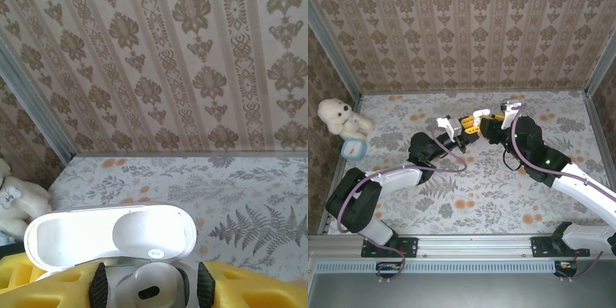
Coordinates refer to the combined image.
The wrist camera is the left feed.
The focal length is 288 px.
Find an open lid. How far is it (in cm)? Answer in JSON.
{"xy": [109, 237], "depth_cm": 9.9}
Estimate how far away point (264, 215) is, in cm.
48.4
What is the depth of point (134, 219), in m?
0.102
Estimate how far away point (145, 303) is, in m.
0.091
